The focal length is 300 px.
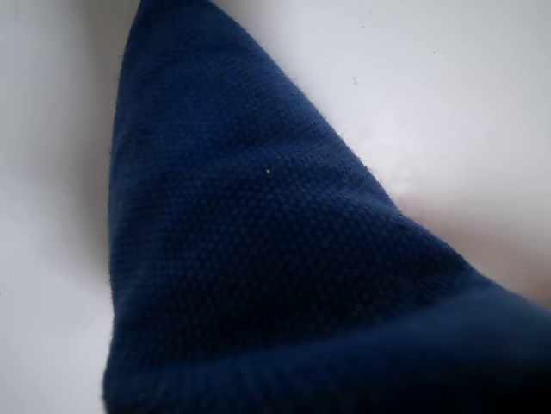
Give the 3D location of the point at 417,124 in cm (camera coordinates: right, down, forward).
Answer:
(5.4, -3.3, 11.3)

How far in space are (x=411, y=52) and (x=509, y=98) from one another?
45mm

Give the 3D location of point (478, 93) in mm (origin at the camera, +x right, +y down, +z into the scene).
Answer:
(75, -43, 110)

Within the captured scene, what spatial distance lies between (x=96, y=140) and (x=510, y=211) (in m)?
0.17

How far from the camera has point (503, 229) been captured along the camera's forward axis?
0.14m

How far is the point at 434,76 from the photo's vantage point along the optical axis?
0.348 feet

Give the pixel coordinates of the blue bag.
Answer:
(275, 260)

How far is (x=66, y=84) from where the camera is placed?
0.10 m

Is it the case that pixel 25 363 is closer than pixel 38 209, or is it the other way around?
pixel 38 209

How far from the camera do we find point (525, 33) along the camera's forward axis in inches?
4.01

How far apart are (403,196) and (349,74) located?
0.178 feet

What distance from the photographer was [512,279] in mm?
152

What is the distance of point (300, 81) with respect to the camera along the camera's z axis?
10.3cm

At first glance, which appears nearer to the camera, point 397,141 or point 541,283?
point 397,141

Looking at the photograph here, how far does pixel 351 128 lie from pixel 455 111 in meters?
0.04

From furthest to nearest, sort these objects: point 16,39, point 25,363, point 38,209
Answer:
point 25,363
point 38,209
point 16,39

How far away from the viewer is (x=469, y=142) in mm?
118

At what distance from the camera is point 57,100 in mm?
99
